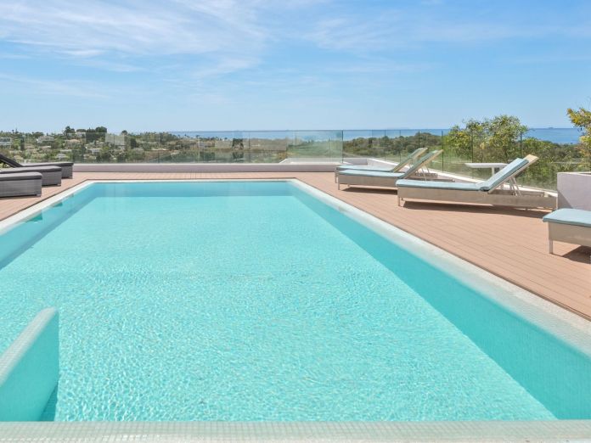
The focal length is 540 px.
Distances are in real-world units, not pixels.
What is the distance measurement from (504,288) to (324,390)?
2.10 meters

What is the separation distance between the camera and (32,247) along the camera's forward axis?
22.1 feet

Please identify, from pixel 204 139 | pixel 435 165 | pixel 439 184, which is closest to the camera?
pixel 439 184

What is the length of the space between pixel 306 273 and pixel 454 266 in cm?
144

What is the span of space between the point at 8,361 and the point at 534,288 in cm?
364

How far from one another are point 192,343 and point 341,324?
1098 millimetres

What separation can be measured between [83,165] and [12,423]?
696 inches

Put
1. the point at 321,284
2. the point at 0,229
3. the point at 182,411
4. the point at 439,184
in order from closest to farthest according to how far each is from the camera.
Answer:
the point at 182,411 < the point at 321,284 < the point at 0,229 < the point at 439,184

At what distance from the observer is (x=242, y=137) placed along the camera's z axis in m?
18.9

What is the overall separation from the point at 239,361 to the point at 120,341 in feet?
2.93

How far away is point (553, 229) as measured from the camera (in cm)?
524

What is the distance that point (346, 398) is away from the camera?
2.88 m

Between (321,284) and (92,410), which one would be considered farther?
(321,284)

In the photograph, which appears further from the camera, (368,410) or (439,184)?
(439,184)

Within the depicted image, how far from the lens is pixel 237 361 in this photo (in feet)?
11.1

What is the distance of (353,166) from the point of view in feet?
46.0

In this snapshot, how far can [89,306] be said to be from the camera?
14.5 feet

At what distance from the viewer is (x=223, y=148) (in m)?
18.9

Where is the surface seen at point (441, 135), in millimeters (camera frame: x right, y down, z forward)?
(4132, -2445, 15430)

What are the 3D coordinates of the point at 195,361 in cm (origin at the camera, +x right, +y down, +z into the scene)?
(-62, 87, 336)

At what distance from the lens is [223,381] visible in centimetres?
309

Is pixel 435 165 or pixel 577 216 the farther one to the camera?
pixel 435 165

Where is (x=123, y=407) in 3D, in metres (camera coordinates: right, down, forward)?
(-0.88, 0.96, 2.79)
